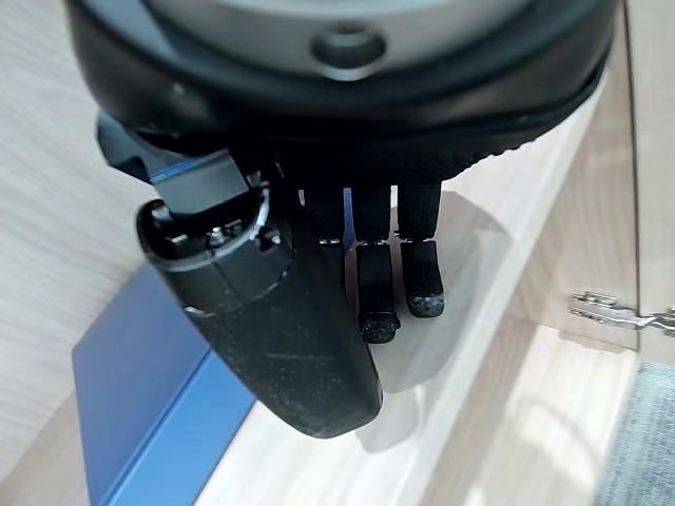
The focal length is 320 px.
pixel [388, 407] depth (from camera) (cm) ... 12.0
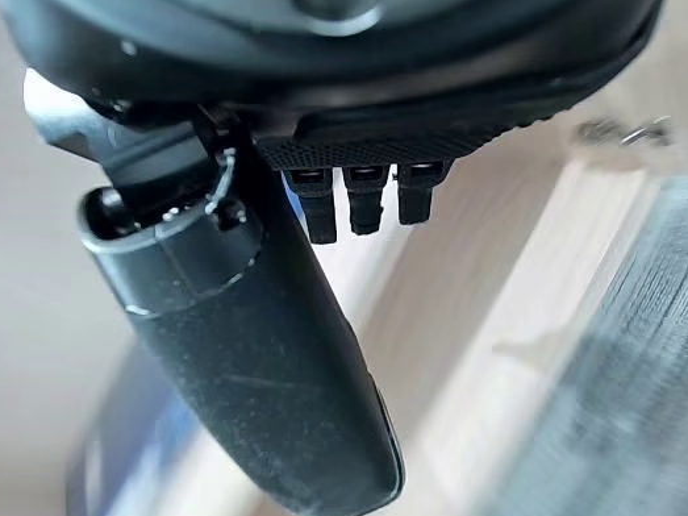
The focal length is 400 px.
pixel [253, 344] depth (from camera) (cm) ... 6.4
